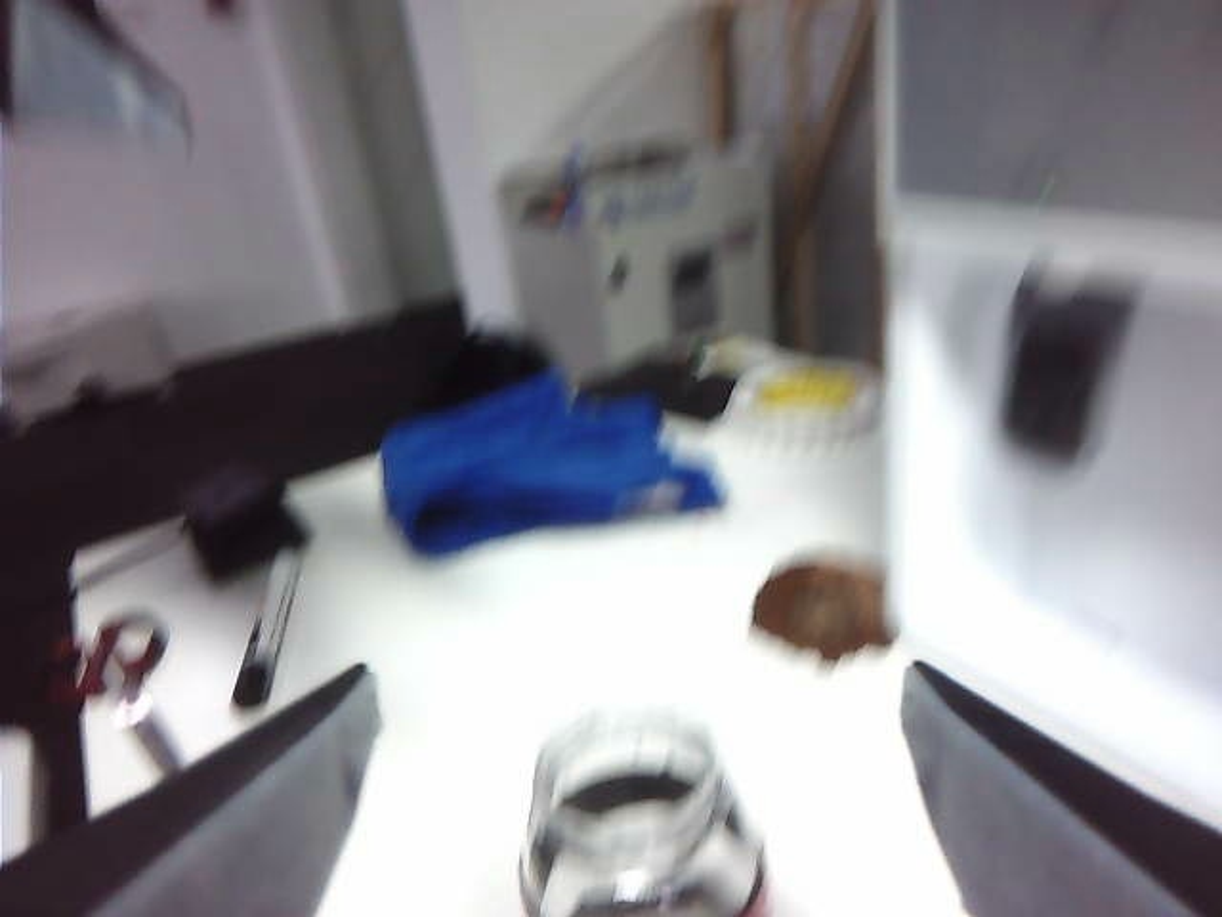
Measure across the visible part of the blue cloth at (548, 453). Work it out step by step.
Physical size ≈ 19.3 cm
Edges: (383, 482), (661, 434)
Size in the image = √((661 - 383)² + (482 - 434)²) = 282 px
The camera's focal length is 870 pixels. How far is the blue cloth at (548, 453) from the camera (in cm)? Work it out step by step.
Distance = focal length · physical size / size in the image = 870 · 19.3 / 282 = 59.5 cm
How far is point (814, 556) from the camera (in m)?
0.49
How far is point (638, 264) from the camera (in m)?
1.77
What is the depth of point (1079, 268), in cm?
25.7
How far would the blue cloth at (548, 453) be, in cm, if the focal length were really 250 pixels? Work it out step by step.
Distance = focal length · physical size / size in the image = 250 · 19.3 / 282 = 17.1 cm
